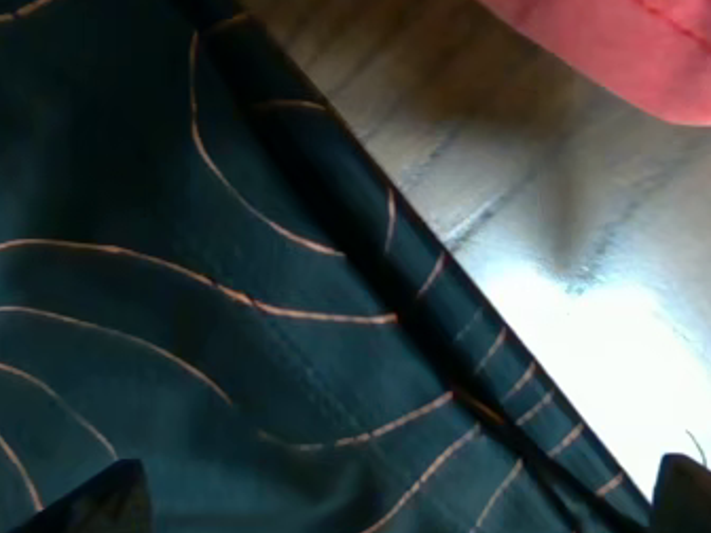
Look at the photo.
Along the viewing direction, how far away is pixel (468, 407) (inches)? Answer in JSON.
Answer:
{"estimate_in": 5.0}
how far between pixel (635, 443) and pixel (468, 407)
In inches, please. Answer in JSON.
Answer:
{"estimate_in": 1.3}
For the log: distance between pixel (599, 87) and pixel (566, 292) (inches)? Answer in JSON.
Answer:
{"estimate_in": 1.4}
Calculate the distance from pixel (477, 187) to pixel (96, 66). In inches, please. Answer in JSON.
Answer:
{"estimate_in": 2.4}
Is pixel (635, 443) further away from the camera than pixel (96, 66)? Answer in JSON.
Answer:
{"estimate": true}
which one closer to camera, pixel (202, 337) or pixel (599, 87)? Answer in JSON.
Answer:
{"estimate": "pixel (599, 87)"}
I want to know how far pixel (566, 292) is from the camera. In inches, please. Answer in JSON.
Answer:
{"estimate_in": 4.5}
